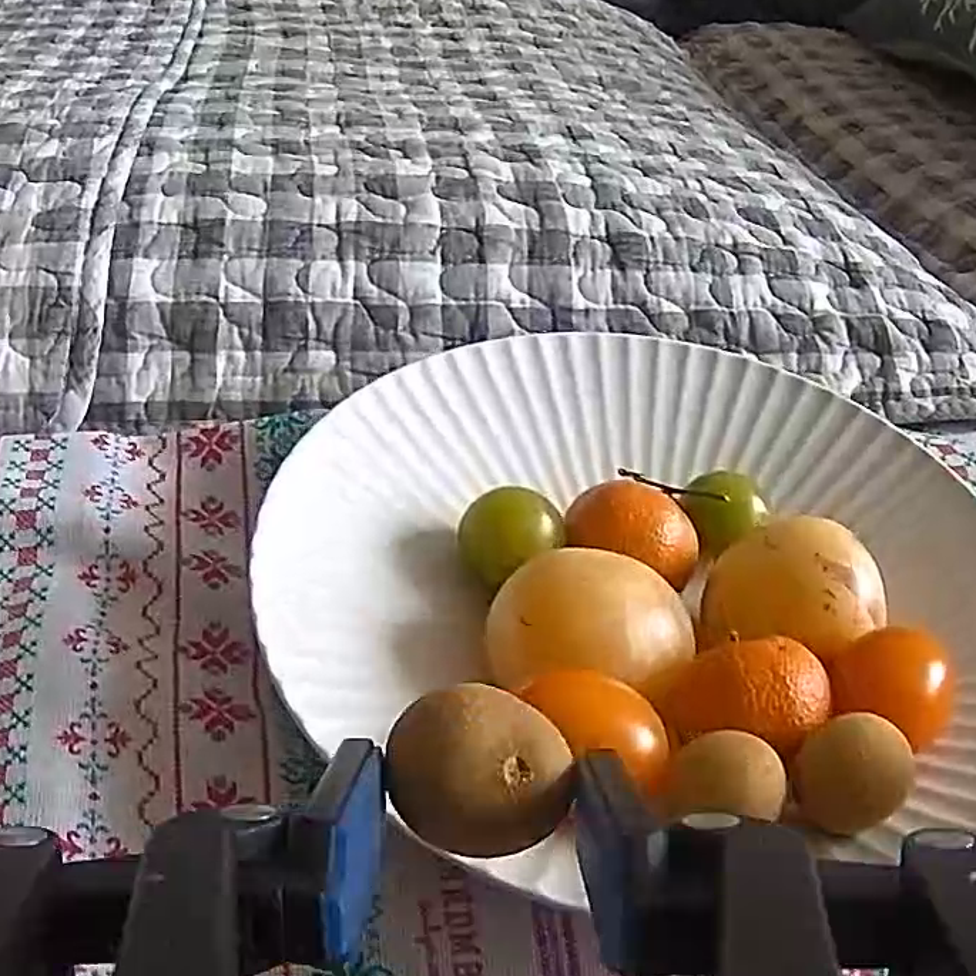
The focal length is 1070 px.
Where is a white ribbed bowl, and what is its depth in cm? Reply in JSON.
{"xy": [651, 403], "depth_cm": 34.0}
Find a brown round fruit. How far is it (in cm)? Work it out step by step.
Pixel: (485, 771)
Opposite edges: (480, 684), (480, 857)
Apparent span = 857 - 684 = 173 px
Actual span ~ 2.5 cm
Distance from the camera = focal length * actual span / apparent span = 1070 * 2.5 / 173 = 15.5 cm
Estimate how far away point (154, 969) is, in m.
0.07
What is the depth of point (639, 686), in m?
0.24
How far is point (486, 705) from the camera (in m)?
0.15
